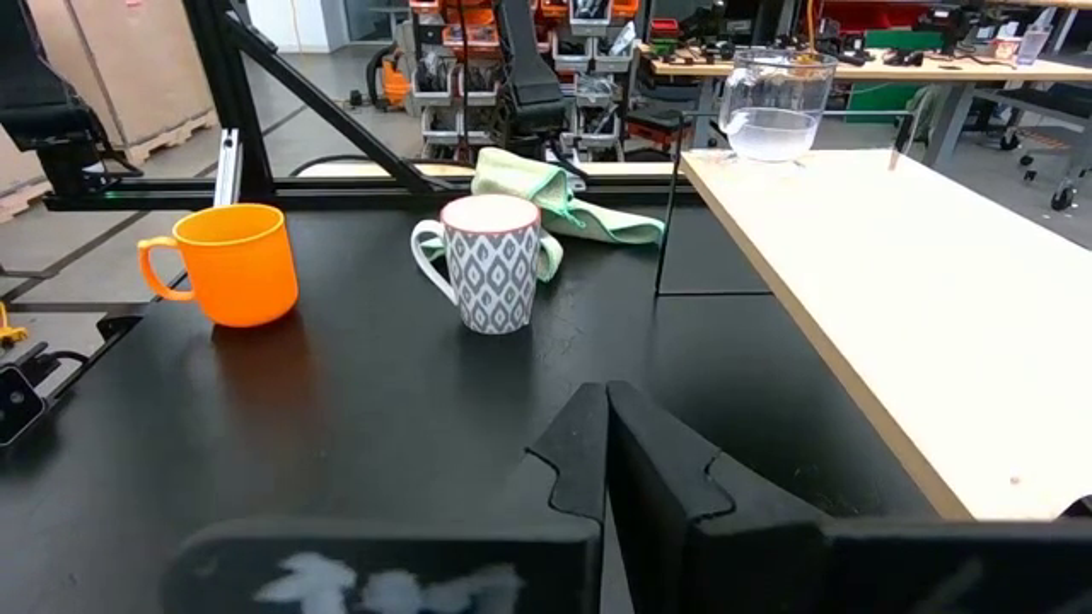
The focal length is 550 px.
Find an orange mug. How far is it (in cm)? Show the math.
Pixel: (222, 266)
Edge pixels: (207, 211), (228, 325)
Span in the image = √((228 − 207)² + (325 − 211)²) = 116 px
Real span ≈ 10.4 cm
Depth = focal length × real span / span in the image = 550 × 10.4 / 116 = 49.3 cm
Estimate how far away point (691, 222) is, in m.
0.720
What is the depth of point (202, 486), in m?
0.352
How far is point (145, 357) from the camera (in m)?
0.465
